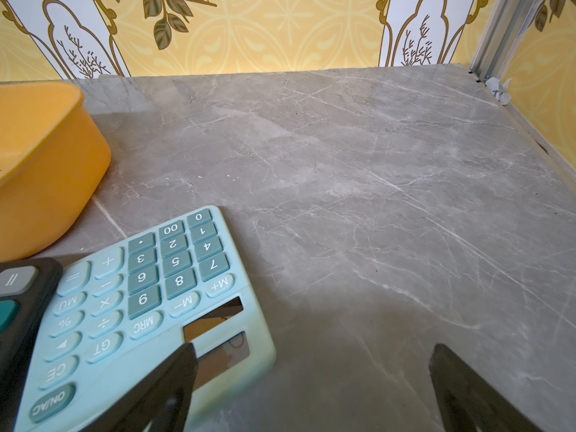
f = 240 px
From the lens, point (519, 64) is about 33cm away.
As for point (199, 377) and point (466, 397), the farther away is point (199, 377).
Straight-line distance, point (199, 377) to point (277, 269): 8cm.
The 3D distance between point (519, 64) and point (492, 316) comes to 39cm.
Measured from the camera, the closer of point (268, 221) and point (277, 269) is point (277, 269).
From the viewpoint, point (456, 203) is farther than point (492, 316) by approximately 6cm.
